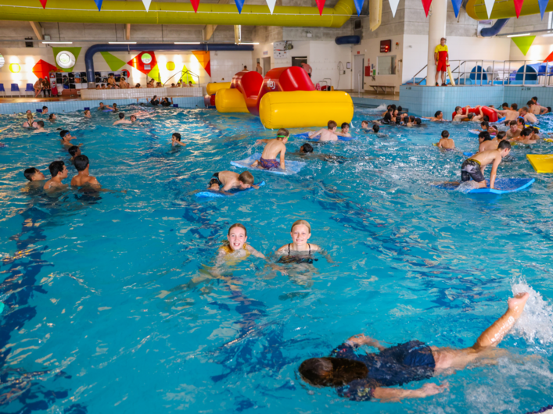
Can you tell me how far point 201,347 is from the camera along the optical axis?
9.91ft

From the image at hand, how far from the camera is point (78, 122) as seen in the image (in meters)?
14.7

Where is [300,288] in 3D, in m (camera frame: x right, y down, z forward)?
(0.20, 0.67, 3.72)

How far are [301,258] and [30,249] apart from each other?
2.82m

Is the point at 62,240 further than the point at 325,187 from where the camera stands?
No

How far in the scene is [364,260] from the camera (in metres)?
4.24

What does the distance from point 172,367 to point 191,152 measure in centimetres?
721

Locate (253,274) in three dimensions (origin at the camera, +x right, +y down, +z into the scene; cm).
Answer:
(-19, 58, 393)

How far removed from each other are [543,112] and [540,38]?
853 cm

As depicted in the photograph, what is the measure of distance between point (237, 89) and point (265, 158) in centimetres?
923

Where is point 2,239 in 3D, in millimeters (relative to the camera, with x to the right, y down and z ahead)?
(-2958, 351, 5096)

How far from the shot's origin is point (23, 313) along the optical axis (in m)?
3.55

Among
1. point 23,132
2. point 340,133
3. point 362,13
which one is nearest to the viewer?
point 340,133

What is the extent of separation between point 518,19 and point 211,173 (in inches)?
711

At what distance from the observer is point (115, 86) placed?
69.3 ft

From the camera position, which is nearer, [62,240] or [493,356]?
[493,356]

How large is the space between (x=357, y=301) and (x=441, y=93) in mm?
11753

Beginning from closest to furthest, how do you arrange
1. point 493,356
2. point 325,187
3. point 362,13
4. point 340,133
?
point 493,356, point 325,187, point 340,133, point 362,13

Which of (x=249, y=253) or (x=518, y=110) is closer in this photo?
(x=249, y=253)

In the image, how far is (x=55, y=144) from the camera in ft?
36.2

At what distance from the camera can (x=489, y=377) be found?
8.29ft

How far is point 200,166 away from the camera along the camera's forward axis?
327 inches

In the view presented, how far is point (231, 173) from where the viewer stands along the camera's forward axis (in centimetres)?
654
